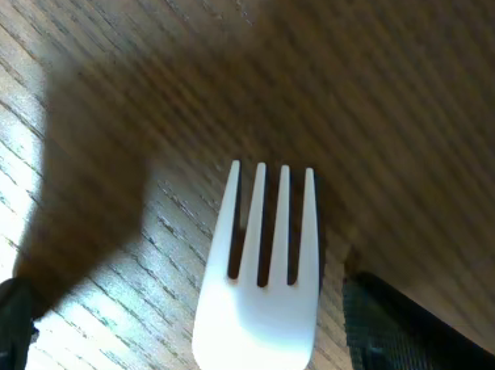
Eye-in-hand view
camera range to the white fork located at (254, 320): 89 mm
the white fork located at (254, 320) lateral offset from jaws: 11 mm to the right
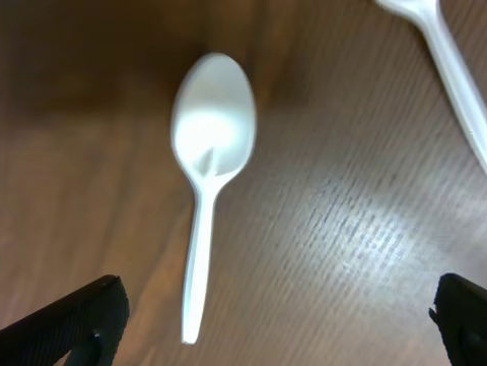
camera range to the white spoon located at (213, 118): 155 mm
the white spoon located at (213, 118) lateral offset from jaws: 29 mm to the left
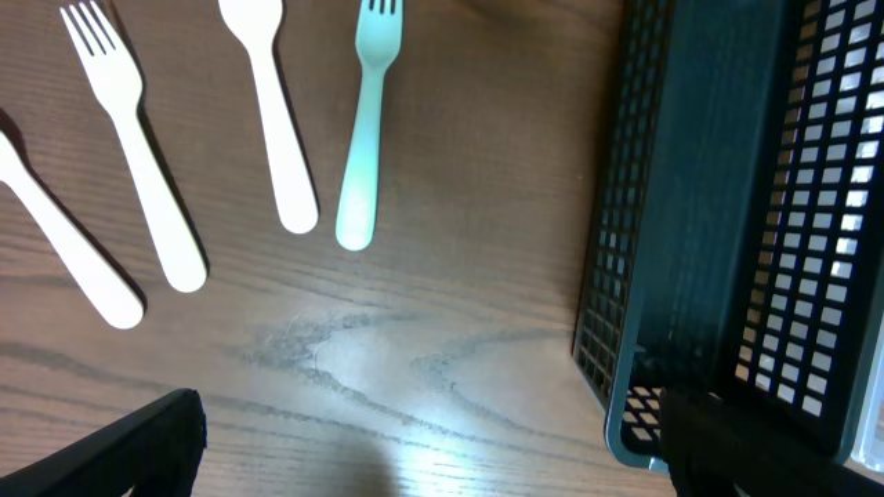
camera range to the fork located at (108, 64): 244 mm
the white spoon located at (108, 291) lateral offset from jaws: 197 mm to the left
